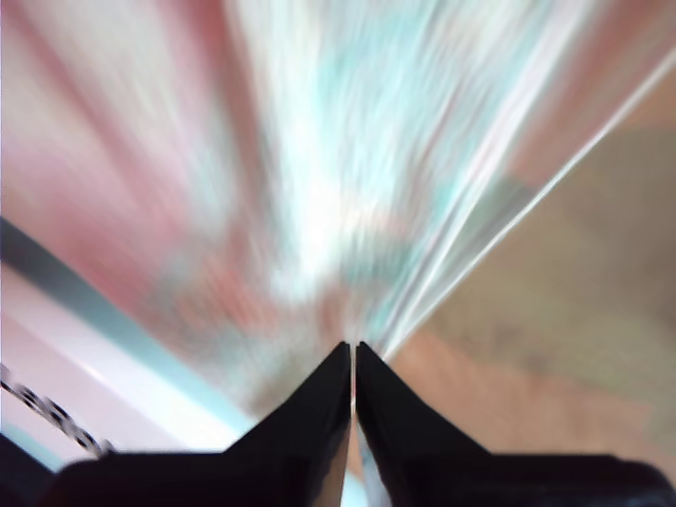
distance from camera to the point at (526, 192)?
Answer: 121 mm, roughly.
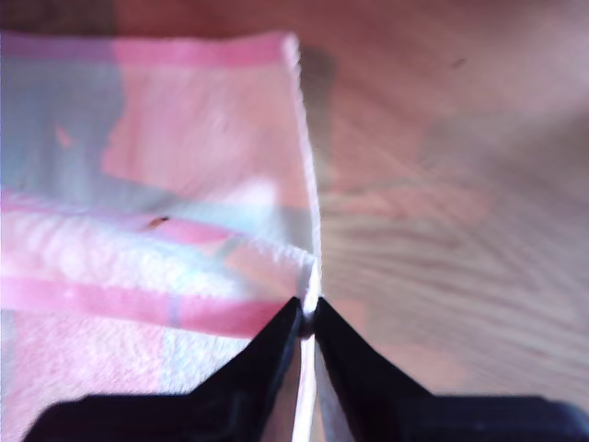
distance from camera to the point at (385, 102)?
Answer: 223 mm, roughly.
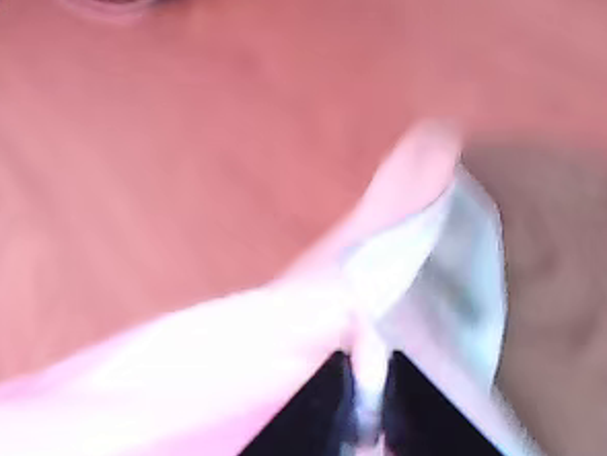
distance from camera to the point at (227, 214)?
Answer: 465 mm, roughly.
